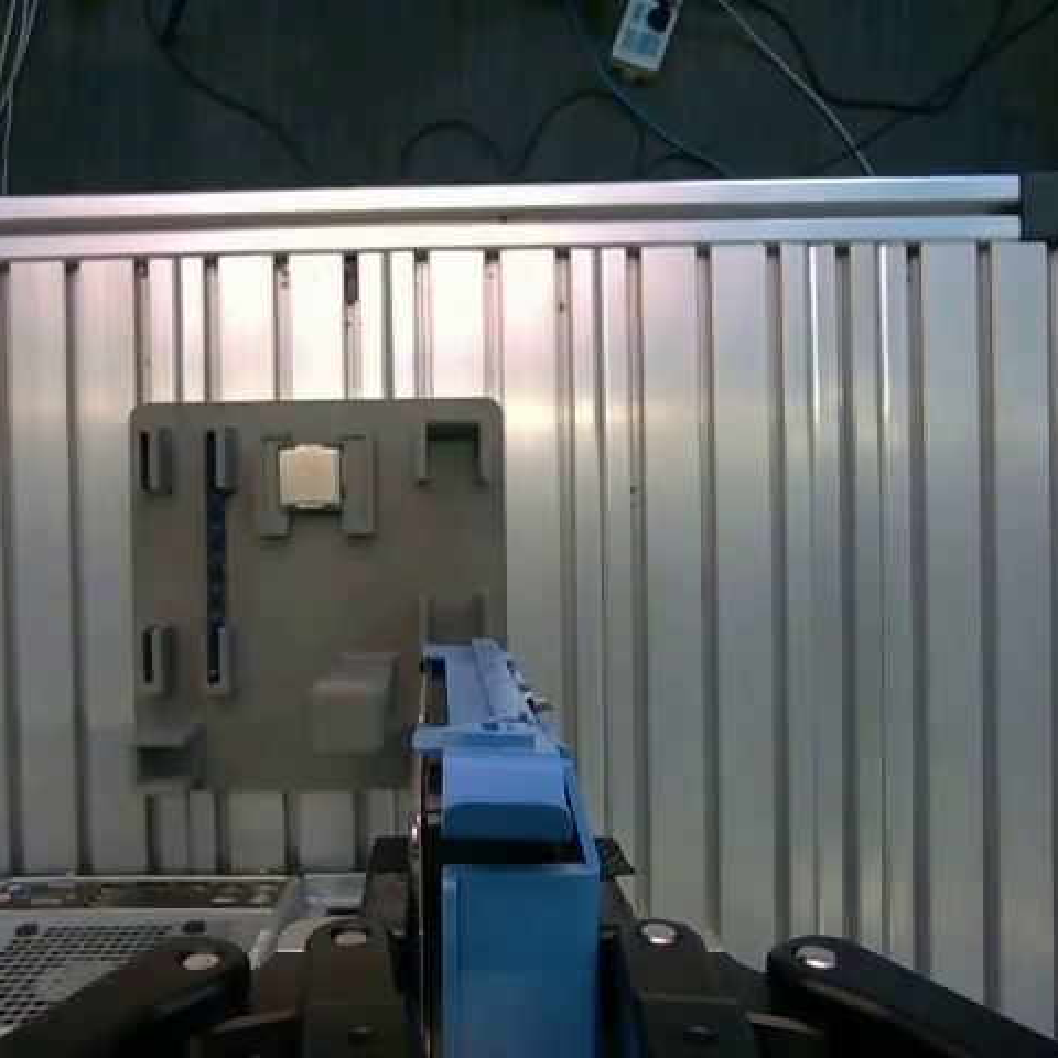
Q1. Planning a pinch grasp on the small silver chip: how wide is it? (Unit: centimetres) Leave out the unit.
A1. 3.4

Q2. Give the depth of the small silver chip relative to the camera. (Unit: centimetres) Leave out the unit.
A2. 47.4

